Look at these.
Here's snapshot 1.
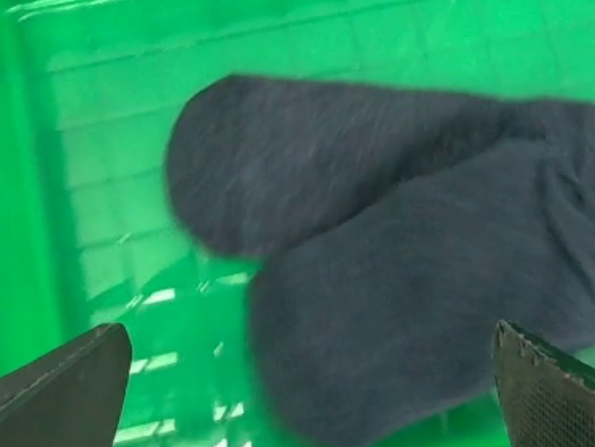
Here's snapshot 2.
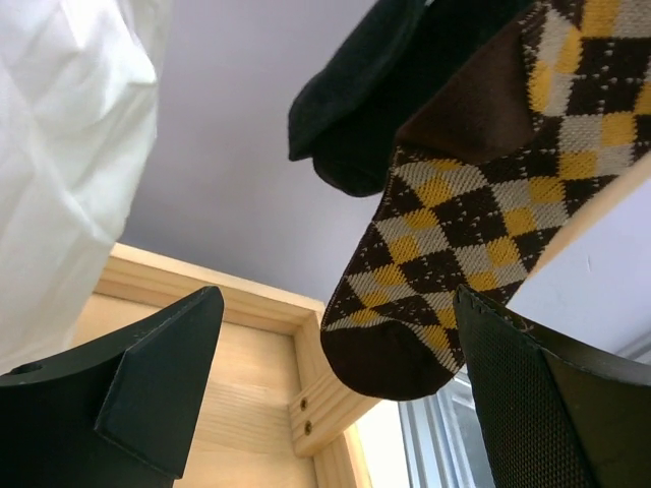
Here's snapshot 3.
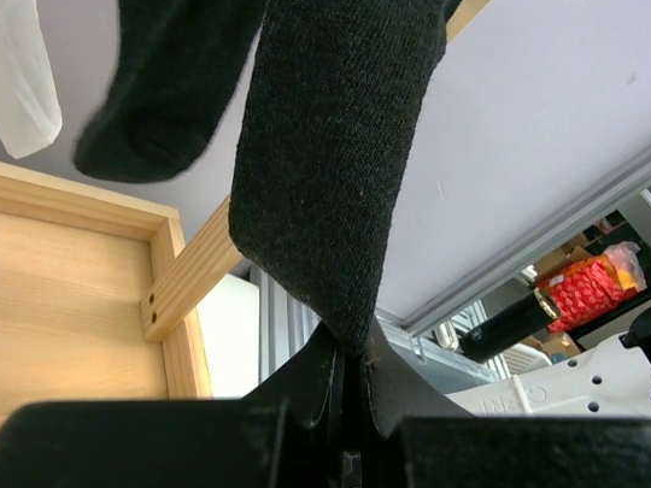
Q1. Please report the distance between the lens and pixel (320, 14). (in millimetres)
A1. 99 mm

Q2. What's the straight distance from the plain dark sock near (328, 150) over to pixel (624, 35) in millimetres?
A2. 524 mm

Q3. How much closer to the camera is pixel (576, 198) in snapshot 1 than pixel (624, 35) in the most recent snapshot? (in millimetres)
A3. 242 mm

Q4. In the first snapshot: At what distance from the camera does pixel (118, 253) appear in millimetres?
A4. 249 mm

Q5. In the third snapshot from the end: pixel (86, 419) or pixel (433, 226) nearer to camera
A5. Pixel (86, 419)

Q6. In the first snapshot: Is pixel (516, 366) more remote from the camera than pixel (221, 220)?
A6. No

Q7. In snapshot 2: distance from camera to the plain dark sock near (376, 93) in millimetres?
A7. 177 mm

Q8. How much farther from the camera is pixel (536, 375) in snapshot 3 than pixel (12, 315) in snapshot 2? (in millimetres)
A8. 195 mm

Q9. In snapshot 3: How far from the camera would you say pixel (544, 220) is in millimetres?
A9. 659 mm

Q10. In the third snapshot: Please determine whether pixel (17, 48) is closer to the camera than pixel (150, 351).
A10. Yes

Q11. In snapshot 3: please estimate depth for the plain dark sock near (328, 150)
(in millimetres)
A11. 101 mm

